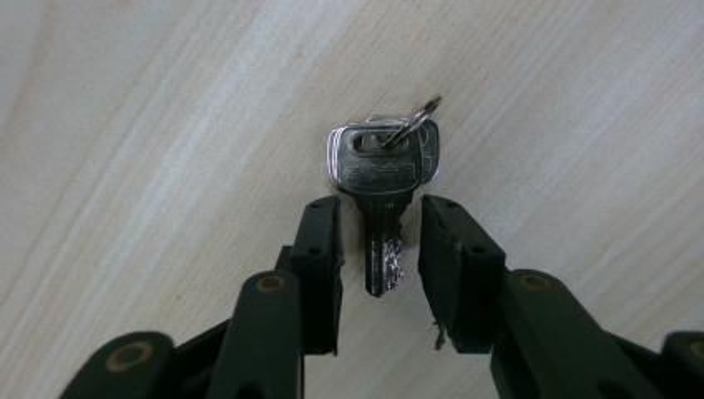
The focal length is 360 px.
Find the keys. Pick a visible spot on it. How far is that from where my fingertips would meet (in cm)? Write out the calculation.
Where the fingertips would meet: pixel (382, 223), depth ≈ 11.4 cm
Keys: pixel (384, 170), depth ≈ 10.6 cm
Forward = object depth − fingertip depth = 10.6 − 11.4 = -0.8 cm
Right of the fingertips ≈ 0.0 cm
Down from the fingertips ≈ -1.6 cm
Total distance = √(forward² + right² + down²) = √((-0.8)² + 0.0² + (-1.6)²) = 1.8 cm
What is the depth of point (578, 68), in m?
0.106
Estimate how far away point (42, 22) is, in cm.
10.0
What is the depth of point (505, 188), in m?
0.115
